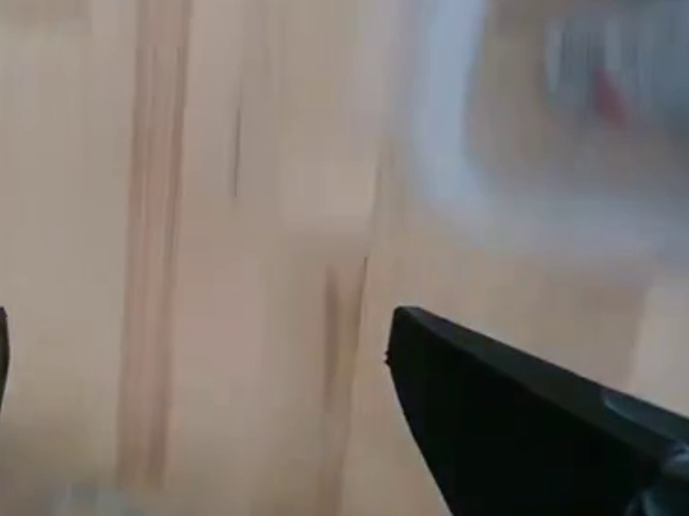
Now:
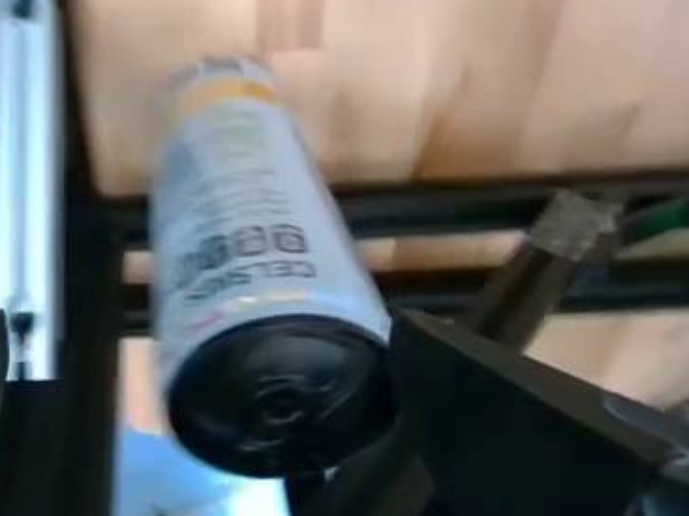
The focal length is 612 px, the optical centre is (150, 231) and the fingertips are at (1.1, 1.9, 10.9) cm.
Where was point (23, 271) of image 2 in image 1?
out of view
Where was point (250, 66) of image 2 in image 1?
[104, 505]
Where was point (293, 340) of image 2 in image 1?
out of view
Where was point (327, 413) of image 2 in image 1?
out of view
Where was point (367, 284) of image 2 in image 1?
out of view
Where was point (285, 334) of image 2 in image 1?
out of view
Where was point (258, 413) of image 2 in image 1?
out of view
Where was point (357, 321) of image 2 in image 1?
out of view
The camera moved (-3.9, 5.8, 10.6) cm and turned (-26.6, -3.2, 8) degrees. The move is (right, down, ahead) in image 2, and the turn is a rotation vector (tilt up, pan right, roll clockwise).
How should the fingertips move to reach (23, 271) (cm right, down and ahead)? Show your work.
Match in image 1: out of view, so can't triangulate
Depth ≈ 20.5 cm
Right of the camera = (x - centre x) · depth / focal length = (23 - 150) · 20.5 / 612 = -4.3 cm
Down from the camera = (y - centre y) · depth / focal length = (271 - 231) · 20.5 / 612 = 1.3 cm
From the fingertips = (right, down, depth) - fingertips = (-4.3, 1.3, 20.5) - (1.1, 1.9, 10.9) = (-5.4, -0.6, 9.6) cm
Between the fingers? no
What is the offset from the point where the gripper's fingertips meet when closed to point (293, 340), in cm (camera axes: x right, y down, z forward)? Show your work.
Match in image 1: out of view, so can't triangulate
Depth ≈ 12.3 cm
Right of the camera = (x - centre x) · depth / focal length = (293 - 150) · 12.3 / 612 = 2.9 cm
Down from the camera = (y - centre y) · depth / focal length = (340 - 231) · 12.3 / 612 = 2.2 cm
From the fingertips = (right, down, depth) - fingertips = (2.9, 2.2, 12.3) - (1.1, 1.9, 10.9) = (1.8, 0.3, 1.4) cm
Between the fingers? maybe
